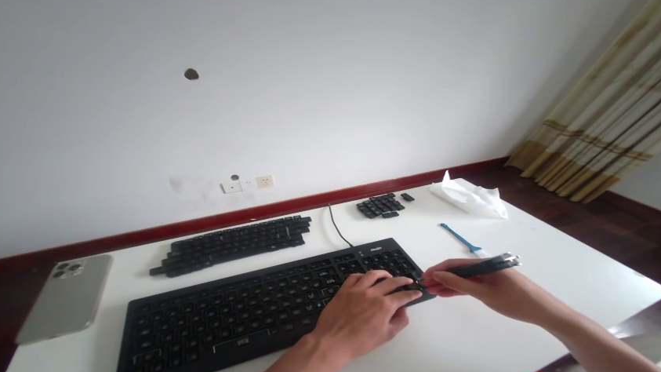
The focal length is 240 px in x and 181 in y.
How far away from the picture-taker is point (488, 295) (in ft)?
0.82

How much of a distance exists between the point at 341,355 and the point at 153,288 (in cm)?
30.7

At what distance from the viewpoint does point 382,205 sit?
54.2 cm

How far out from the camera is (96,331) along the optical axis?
0.919 ft

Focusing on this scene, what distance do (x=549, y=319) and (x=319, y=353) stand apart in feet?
0.79

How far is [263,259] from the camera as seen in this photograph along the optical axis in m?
0.39

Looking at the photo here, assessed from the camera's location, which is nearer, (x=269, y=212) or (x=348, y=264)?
(x=348, y=264)

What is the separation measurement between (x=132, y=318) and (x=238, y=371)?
176mm

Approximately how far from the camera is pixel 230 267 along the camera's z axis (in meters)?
0.37

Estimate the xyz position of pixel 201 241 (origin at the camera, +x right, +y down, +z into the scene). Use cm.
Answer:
(-23.9, 13.5, 43.0)

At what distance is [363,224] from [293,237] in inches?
5.74

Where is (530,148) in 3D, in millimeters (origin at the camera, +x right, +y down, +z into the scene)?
(1590, -378, 2047)

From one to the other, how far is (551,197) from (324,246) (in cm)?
208.8

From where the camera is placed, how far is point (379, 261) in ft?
1.26

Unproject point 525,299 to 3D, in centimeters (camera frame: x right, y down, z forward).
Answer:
(20.7, 15.7, 23.3)

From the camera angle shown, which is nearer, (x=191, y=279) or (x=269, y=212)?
(x=191, y=279)

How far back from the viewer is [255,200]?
1491 millimetres

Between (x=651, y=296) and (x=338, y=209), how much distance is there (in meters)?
0.54

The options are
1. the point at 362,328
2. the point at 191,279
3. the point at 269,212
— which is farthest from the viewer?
the point at 269,212

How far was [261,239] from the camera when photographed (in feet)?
1.43

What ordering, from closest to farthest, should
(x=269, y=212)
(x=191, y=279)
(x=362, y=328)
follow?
1. (x=362, y=328)
2. (x=191, y=279)
3. (x=269, y=212)

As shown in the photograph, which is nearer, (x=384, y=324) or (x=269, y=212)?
(x=384, y=324)

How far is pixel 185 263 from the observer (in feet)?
1.25
